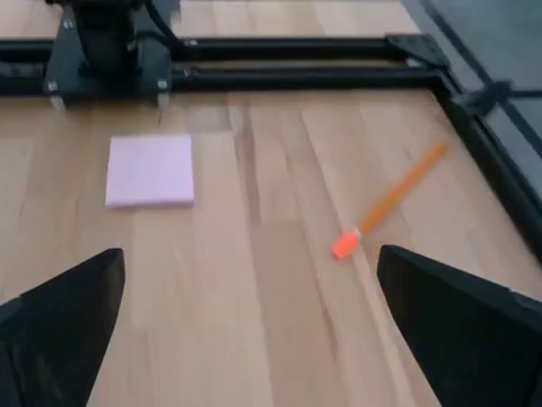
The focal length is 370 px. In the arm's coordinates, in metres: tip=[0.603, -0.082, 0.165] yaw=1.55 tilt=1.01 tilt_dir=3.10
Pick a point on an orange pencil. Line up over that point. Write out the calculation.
Orange pencil: pixel (343, 248)
Where the gripper would land: (227, 383)
Error right in the image ≈ 0.093 m
Error up in the image ≈ 0.100 m
Image right, in the arm's axes = (cos(yaw), sin(yaw)) = (cos(1.55), sin(1.55)) = (0.021, 1.000)
Image up, in the arm's axes = (-sin(yaw), cos(yaw)) = (-1.000, 0.021)
Move = error right × image right + error up × image up = 0.093 × (0.021, 1.000) + 0.100 × (-1.000, 0.021) = (-0.098, 0.095) m
New position = tip + move = (0.603, -0.082) + (-0.098, 0.095) = (0.505, 0.013) m
Distance to move = √((-0.098)² + 0.095²) = 0.136 m
Lined up already (within 0.02 m)? 0.136 ≥ 0.02, so no
